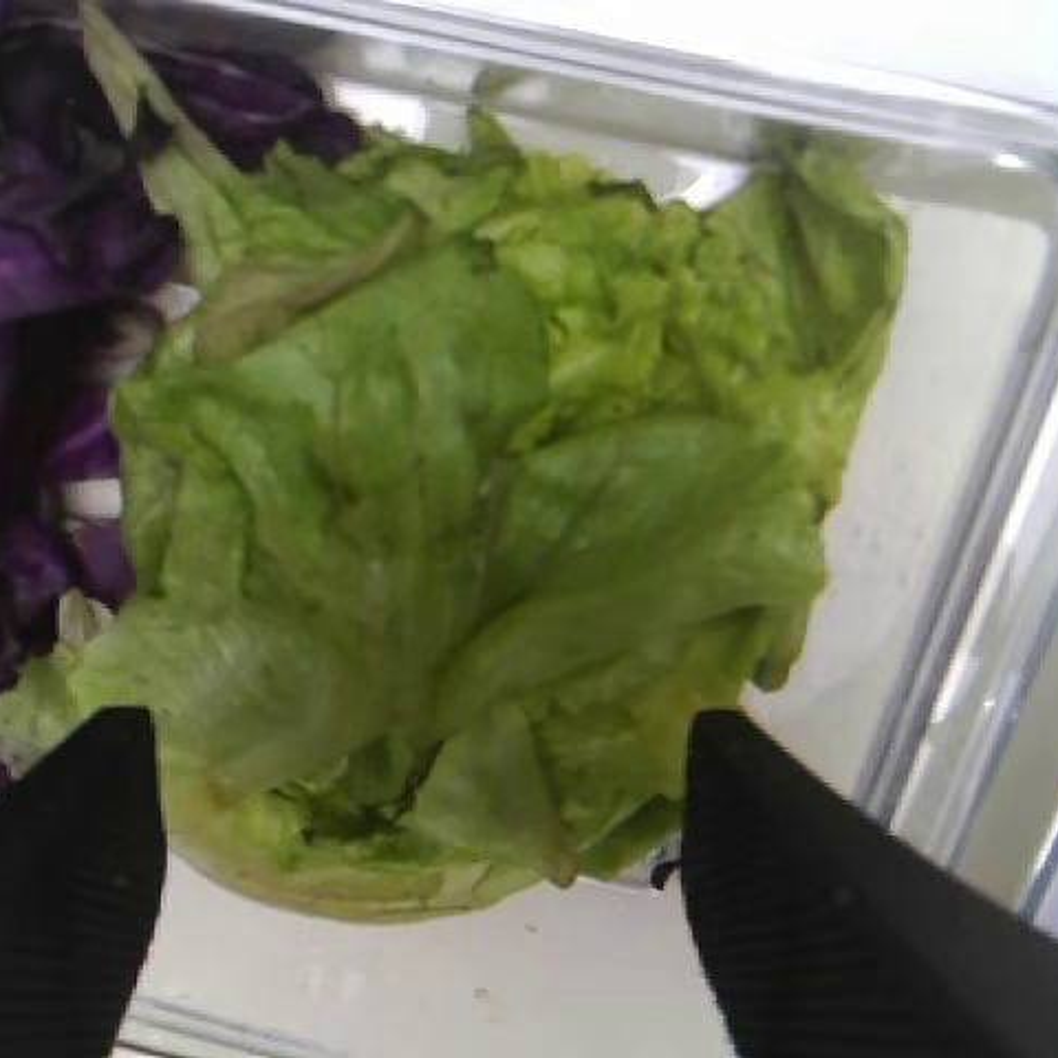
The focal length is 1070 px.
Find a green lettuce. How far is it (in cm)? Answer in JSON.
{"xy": [490, 435], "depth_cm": 13.8}
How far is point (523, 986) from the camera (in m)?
0.199
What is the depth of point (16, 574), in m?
0.171
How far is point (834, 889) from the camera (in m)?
0.082
